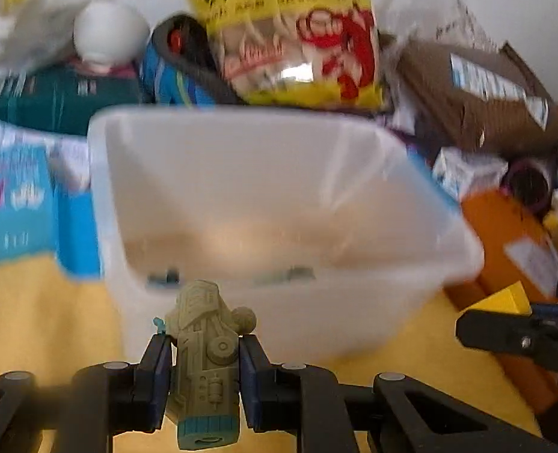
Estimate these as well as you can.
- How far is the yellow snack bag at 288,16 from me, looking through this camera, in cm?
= 52.0
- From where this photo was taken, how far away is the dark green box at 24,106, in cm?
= 40.9
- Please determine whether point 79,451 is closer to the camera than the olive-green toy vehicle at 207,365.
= Yes
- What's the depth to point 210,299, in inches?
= 5.7
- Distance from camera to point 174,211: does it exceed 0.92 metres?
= No
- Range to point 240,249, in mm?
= 432
